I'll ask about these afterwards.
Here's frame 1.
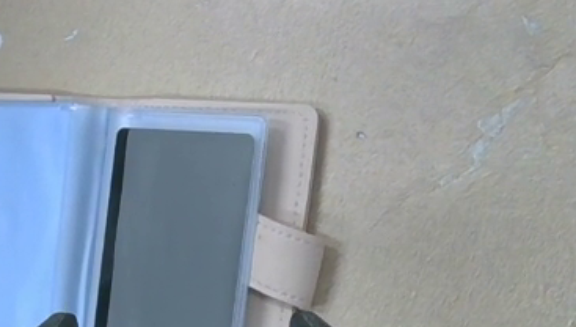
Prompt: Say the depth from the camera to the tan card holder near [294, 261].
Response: 8.0 inches

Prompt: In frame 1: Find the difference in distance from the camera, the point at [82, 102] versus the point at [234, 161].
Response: 1.4 inches

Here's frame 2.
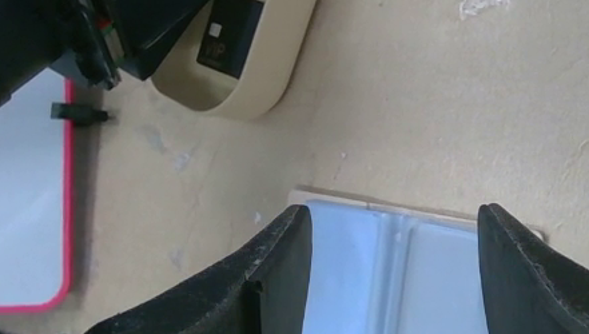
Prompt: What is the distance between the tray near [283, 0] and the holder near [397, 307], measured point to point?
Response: 7.2 inches

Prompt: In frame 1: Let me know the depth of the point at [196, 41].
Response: 9.2 inches

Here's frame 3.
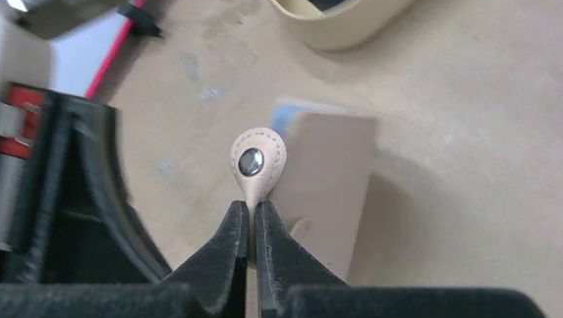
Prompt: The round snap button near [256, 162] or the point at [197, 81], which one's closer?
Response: the round snap button near [256, 162]

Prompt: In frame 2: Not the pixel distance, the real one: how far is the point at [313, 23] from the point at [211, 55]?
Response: 3.2 inches

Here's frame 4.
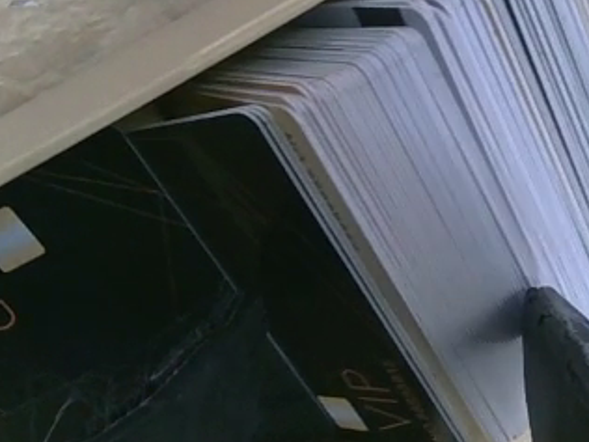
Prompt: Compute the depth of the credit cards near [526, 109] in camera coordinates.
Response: 5.3 inches

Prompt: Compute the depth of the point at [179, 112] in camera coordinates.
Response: 5.3 inches

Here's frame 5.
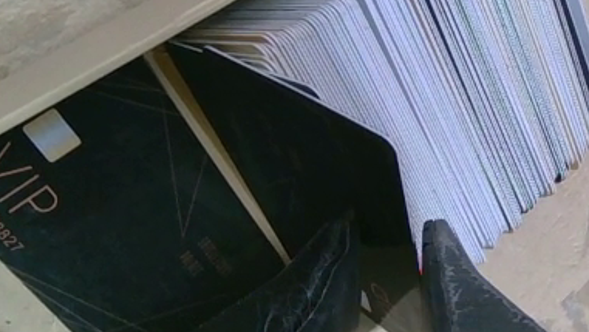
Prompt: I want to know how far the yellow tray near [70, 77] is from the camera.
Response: 5.8 inches

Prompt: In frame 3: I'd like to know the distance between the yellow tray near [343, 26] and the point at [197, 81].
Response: 5.3 inches

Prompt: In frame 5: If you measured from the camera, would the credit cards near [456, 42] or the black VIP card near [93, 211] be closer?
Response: the credit cards

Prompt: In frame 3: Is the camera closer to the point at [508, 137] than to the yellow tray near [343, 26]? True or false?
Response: true

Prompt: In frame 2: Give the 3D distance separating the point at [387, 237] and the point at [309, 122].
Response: 3.7 inches

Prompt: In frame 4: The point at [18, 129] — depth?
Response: 5.5 inches

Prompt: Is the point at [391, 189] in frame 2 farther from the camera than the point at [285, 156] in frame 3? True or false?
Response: true

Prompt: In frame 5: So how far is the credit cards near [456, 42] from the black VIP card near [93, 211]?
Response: 3.9 inches

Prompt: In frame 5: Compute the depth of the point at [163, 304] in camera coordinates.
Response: 7.6 inches

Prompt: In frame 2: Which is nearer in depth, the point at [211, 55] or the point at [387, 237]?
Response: the point at [387, 237]

